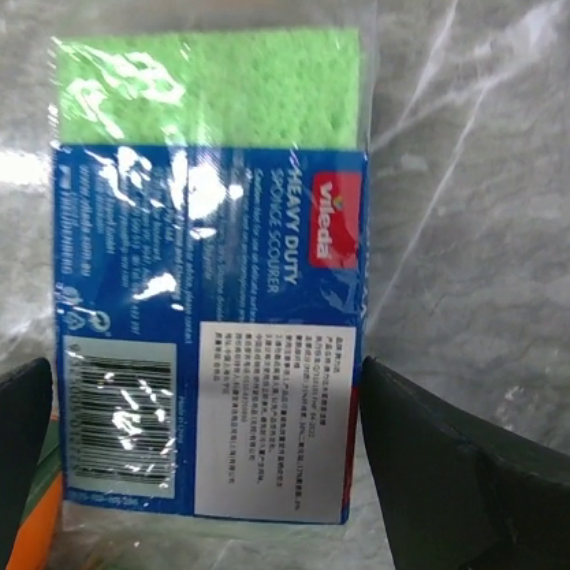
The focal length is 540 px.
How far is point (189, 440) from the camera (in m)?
0.13
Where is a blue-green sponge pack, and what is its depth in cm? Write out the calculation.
Pixel: (212, 157)
Edge pixels: (207, 516), (213, 32)
Size in the image = √((213 - 207)² + (516 - 32)²) = 484 px
Actual size ≈ 11.5 cm
Depth = focal length · actual size / size in the image = 540 · 11.5 / 484 = 12.8 cm
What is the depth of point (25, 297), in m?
0.20
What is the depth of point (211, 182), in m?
0.12
